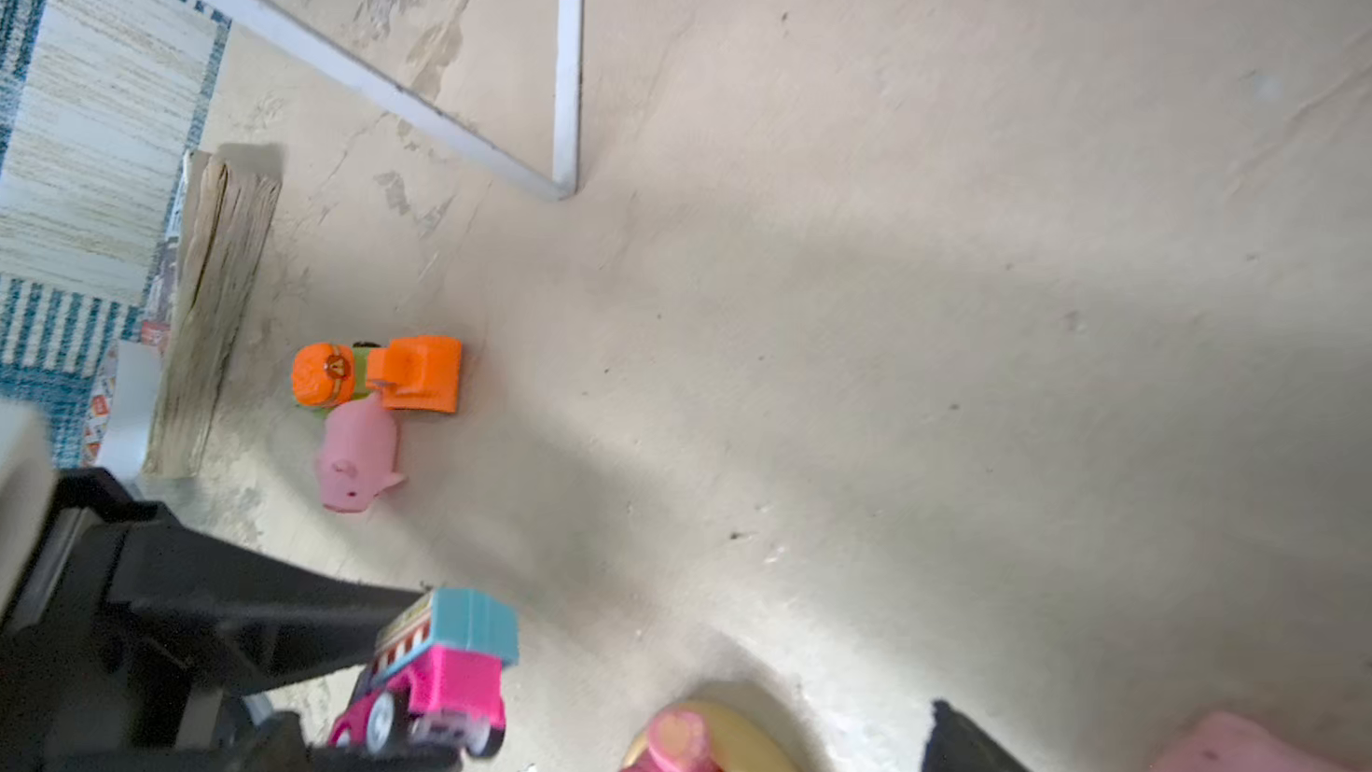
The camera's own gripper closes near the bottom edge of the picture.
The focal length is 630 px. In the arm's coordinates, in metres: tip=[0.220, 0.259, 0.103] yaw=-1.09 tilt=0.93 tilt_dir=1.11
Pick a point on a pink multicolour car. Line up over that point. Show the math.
Pink multicolour car: pixel (431, 681)
Where the gripper would land: (822, 672)
Gap right in the image ≈ -0.063 m
Gap up in the image ≈ 0.002 m
Image right, in the arm's axes = (cos(yaw), sin(yaw)) = (cos(-1.09), sin(-1.09)) = (0.462, -0.887)
Image up, in the arm's axes = (-sin(yaw), cos(yaw)) = (0.887, 0.462)
Move = gap right × image right + gap up × image up = -0.063 × (0.462, -0.887) + 0.002 × (0.887, 0.462) = (-0.027, 0.057) m
Goal = tip + move = (0.220, 0.259) + (-0.027, 0.057) = (0.193, 0.316) m
Length of the move = √((-0.027)² + 0.057²) = 0.063 m
Lined up to begin with (within 0.02 m)? 0.063 ≥ 0.02, so no
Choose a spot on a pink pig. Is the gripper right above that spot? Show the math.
Pink pig: pixel (356, 460)
Where the gripper would land: (822, 672)
Gap right in the image ≈ -0.185 m
Gap up in the image ≈ 0.066 m
Image right, in the arm's axes = (cos(yaw), sin(yaw)) = (cos(-1.09), sin(-1.09)) = (0.462, -0.887)
Image up, in the arm's axes = (-sin(yaw), cos(yaw)) = (0.887, 0.462)
Move = gap right × image right + gap up × image up = -0.185 × (0.462, -0.887) + 0.066 × (0.887, 0.462) = (-0.027, 0.195) m
Goal = tip + move = (0.220, 0.259) + (-0.027, 0.195) = (0.193, 0.454) m
Length of the move = √((-0.027)² + 0.195²) = 0.197 m
Lined up (within 0.02 m)? 0.197 ≥ 0.02, so no
